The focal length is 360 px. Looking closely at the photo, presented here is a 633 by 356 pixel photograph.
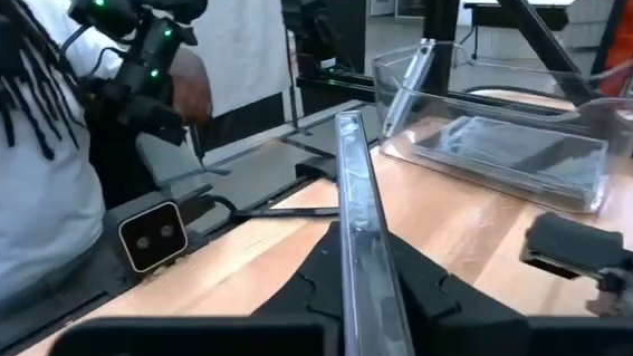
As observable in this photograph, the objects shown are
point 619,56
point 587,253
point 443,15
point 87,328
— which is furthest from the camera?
point 619,56

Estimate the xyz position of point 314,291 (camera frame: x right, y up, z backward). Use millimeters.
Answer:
(0, -21, -66)

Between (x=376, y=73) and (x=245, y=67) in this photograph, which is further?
(x=245, y=67)

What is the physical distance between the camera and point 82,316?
0.24 meters

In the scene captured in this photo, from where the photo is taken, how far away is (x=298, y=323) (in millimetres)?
35

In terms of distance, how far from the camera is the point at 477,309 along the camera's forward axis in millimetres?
59

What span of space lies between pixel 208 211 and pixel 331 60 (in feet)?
1.45

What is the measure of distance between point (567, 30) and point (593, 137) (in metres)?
2.22

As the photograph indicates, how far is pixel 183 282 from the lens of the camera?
263mm

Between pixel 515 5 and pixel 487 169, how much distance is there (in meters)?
0.19

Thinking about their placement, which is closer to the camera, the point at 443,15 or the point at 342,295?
the point at 342,295

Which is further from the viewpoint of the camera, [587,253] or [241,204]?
[241,204]

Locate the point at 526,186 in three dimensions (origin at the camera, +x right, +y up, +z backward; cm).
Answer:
(20.0, -0.9, -34.0)

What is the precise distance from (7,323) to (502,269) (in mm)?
338

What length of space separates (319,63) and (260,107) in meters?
1.98

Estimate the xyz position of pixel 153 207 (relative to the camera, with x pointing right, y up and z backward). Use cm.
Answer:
(-11.6, -2.1, -26.0)

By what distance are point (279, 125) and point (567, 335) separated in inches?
108.27

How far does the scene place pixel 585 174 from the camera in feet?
1.06

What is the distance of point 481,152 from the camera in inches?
15.16

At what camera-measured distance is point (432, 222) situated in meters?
0.31

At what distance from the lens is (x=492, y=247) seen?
0.28m

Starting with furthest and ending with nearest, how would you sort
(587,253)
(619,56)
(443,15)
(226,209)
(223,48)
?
(223,48) > (619,56) > (443,15) > (226,209) > (587,253)

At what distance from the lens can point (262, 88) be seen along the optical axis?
252.6 centimetres
